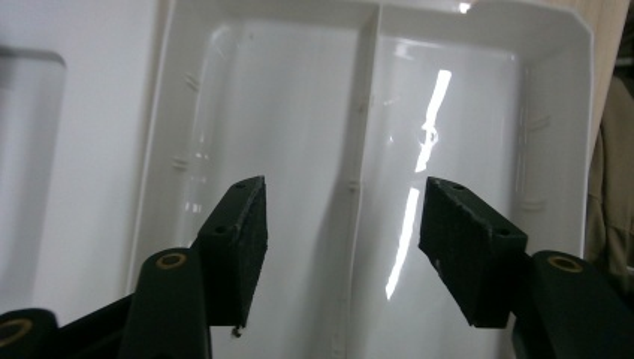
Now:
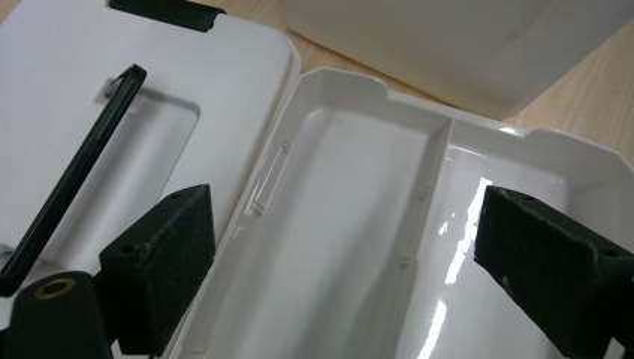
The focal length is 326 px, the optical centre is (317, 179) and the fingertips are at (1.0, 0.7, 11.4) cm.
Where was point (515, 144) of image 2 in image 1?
[457, 23]
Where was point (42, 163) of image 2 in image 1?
out of view
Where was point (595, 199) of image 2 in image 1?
[549, 70]
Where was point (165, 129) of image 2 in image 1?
[30, 93]
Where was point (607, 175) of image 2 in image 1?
[561, 39]
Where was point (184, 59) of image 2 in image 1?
out of view
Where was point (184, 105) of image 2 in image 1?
[41, 57]
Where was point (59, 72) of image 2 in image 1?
out of view
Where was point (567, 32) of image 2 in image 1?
out of view
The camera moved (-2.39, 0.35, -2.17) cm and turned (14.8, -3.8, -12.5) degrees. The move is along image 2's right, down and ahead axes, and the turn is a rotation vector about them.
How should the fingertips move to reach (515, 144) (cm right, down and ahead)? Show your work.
Match in image 1: (457, 23)
Lens distortion: small
Corrected for the turn = (457, 23) rotated by (-14.8, 3.8, 12.5) degrees = (493, 147)
Parallax in x = 493 − 515 = -22 px
Pixels from centre = 493 − 317 = 176 px
Depth = (focal length × move right − pixels from centre × move ahead) / parallax = (326 × (-2.39) − 176 × (-2.17)) / (-22) = (-779.14 − (-381.92)) / (-22) = -397.22 / (-22) = 18.1 cm
Right of the camera = (x − centre x) × depth / focal length = (515 − 317) × 18.1 / 326 = 11.0 cm
Down from the camera = (y − centre y) × depth / focal length = (144 − 179) × 18.1 / 326 = -1.9 cm
From the fingertips = (right, down, depth) − fingertips = (11.0, -1.9, 18.1) − (1.0, 0.7, 11.4) = (10.0, -2.6, 6.7) cm
Between the fingers? no
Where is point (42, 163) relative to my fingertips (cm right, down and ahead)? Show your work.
Match in image 1: out of view, so can't triangulate
Depth by eye ≈ 16.2 cm
Right of the camera = (x − centre x) × depth / focal length = (42 − 317) × 16.2 / 326 = -13.7 cm
Down from the camera = (y − centre y) × depth / focal length = (163 − 179) × 16.2 / 326 = -0.8 cm
From the fingertips = (right, down, depth) − fingertips = (-13.7, -0.8, 16.2) − (1.0, 0.7, 11.4) = (-14.7, -1.5, 4.8) cm
Between the fingers? no
